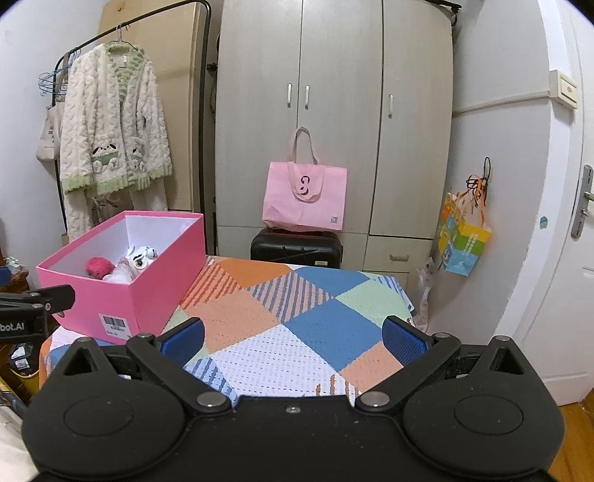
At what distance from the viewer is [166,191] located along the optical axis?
4.330 ft

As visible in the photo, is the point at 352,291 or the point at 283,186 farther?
the point at 283,186

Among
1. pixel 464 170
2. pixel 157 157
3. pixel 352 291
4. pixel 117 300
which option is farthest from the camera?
pixel 157 157

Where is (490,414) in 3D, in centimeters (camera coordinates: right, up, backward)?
(4.4, -3.5, -4.2)

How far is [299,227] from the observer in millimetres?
1090

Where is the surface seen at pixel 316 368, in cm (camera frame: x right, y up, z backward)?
(3.2, -14.2, -33.7)

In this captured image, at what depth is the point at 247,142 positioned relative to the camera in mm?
1102

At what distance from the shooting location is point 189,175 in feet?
4.199

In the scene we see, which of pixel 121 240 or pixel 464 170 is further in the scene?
pixel 464 170

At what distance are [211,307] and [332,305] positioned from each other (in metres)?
0.206

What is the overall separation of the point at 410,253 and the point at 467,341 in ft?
1.818

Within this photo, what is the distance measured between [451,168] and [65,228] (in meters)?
2.104

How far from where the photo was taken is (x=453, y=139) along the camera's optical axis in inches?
41.74

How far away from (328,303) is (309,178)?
71.5cm

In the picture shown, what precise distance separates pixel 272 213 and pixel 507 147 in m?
0.911

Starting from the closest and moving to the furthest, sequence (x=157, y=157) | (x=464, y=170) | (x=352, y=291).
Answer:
(x=352, y=291) < (x=464, y=170) < (x=157, y=157)

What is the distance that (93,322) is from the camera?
31.4 cm

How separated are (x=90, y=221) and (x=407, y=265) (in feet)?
4.856

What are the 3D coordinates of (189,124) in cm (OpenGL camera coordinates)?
(-49.7, 65.1, -116.8)

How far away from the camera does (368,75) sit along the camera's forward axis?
0.951m

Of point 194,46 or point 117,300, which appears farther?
point 194,46

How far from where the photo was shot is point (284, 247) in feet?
3.467

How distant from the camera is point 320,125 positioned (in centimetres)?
105.9
